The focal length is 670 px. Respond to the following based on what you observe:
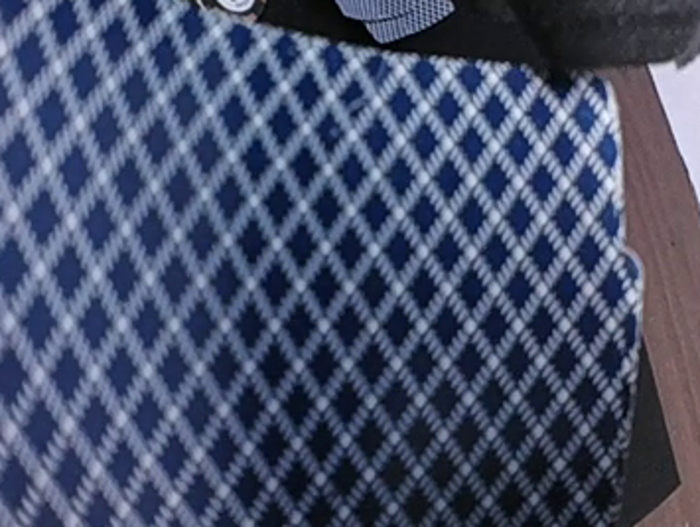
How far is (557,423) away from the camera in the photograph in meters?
0.056

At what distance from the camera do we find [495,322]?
0.055 m

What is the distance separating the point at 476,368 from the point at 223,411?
21 millimetres

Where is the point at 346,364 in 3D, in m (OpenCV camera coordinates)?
(0.000, 0.008, 0.052)

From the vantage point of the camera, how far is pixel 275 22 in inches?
13.05

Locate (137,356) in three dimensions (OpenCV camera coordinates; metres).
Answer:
(-0.015, 0.007, 0.045)

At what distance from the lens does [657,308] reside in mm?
465

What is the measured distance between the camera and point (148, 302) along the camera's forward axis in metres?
0.045

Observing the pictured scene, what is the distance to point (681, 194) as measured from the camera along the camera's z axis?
20.43 inches

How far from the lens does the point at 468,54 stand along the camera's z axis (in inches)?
15.66

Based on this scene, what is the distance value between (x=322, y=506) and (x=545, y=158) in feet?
0.112

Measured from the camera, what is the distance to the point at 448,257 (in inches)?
2.13

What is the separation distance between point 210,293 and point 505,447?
0.028 meters

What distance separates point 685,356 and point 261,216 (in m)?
0.506

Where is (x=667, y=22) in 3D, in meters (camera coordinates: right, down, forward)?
(0.028, -0.020, 0.051)

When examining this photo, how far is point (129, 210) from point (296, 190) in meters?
0.013

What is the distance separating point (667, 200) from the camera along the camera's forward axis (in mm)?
503
